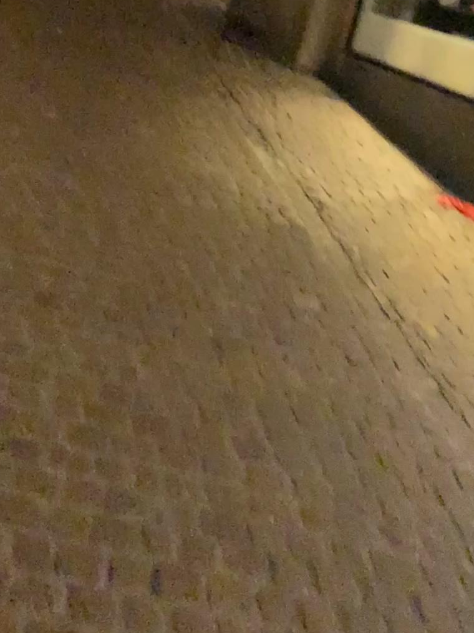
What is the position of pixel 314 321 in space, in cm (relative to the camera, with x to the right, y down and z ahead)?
(26, 2, 332)

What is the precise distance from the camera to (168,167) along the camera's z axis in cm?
425

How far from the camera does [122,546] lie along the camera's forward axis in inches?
80.4

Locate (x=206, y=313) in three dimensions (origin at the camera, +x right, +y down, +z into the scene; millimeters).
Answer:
(-97, -13, 3150)

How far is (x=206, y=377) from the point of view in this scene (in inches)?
110

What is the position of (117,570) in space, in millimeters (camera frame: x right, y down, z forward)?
(-234, 495, 1979)

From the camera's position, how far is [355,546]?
7.54ft

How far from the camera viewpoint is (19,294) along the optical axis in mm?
2865

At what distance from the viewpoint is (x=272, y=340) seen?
3.12 meters

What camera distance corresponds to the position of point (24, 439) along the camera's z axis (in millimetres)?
2254

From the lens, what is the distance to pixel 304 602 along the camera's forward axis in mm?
2073

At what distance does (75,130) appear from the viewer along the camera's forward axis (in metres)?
4.31
